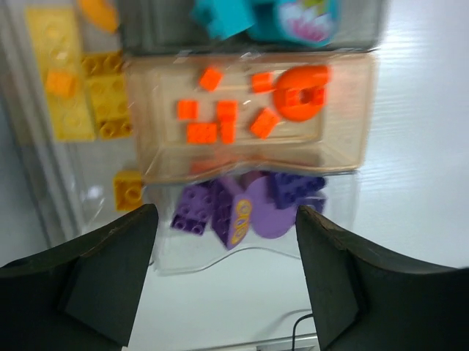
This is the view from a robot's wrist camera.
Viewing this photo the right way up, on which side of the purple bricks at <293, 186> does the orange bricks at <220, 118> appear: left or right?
Left
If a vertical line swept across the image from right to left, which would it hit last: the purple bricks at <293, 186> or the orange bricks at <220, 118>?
The orange bricks
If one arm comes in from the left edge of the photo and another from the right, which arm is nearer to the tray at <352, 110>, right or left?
Right
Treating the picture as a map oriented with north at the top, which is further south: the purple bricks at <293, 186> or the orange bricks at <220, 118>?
The purple bricks
